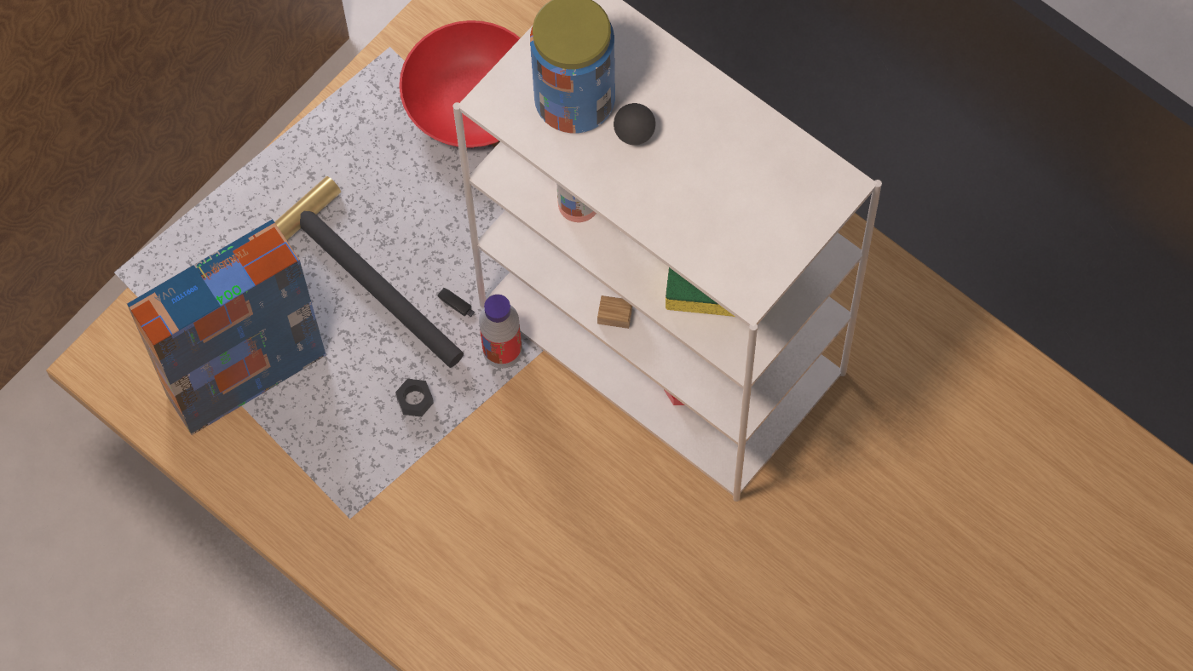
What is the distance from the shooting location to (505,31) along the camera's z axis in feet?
11.350

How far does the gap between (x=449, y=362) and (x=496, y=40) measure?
0.429 metres

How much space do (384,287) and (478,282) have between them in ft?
0.415

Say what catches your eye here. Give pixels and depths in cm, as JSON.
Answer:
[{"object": "block", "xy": [614, 312], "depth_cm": 314.4}, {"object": "hammer", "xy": [362, 268], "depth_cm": 336.1}]

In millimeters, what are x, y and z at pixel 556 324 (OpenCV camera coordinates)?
(-47, -13, 3348)

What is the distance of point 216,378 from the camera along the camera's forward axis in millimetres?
3215

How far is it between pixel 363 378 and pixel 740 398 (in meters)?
0.484

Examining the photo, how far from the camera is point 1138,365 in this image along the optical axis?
11.413ft

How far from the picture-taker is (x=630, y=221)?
2.831m

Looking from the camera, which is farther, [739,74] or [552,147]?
[739,74]

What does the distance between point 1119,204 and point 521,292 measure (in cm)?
71.2

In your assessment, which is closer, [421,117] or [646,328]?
[646,328]

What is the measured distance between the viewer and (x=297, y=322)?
3.218 m

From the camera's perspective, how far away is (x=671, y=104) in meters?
2.880

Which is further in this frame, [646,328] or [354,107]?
[354,107]

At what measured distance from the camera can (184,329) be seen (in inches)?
120.42

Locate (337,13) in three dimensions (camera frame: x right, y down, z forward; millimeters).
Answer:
(-386, -480, 4180)

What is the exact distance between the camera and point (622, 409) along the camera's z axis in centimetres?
330.8
